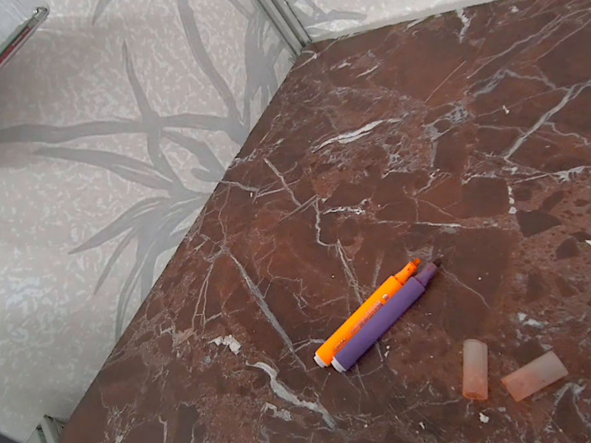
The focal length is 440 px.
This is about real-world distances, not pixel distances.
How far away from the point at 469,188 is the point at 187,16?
0.511 m

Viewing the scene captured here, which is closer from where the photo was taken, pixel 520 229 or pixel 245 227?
pixel 520 229

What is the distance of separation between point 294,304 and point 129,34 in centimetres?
45.7

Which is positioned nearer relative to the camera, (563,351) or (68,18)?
(563,351)

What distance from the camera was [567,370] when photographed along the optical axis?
0.973ft

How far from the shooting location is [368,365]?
1.251 ft

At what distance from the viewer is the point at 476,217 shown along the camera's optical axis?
402 mm

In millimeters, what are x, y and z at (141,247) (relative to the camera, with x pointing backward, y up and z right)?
(-700, -41, -255)

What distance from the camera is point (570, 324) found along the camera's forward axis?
0.316 metres

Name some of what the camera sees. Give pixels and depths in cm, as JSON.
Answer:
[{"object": "purple pen", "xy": [382, 323], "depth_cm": 38.6}]

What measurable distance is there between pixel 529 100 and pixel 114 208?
1.808 ft

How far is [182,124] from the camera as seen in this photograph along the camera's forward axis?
71.9 cm

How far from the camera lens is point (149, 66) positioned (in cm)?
67.1

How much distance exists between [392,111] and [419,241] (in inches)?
7.46

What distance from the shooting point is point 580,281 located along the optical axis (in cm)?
32.8

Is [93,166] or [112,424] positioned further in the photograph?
[93,166]

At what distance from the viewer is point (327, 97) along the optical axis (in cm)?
65.3

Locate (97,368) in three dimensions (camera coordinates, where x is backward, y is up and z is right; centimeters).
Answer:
(-67.7, -22.1, -32.0)
